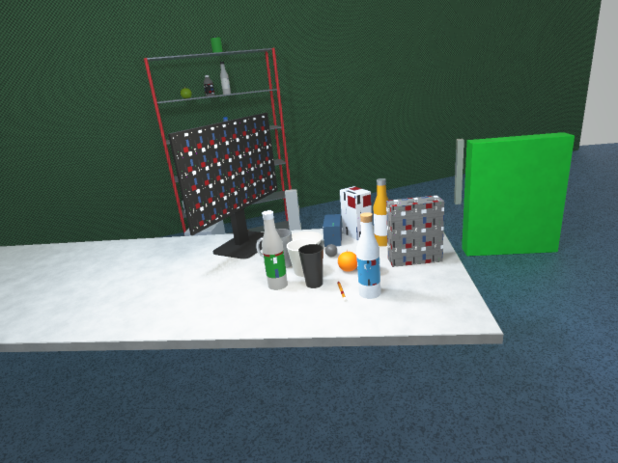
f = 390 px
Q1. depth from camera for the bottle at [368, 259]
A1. Close to 40.1 in.

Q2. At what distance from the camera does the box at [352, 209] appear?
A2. 55.6 in.

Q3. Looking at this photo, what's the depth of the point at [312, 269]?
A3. 43.9 in from the camera.

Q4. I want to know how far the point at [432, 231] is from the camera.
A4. The depth is 46.5 in.

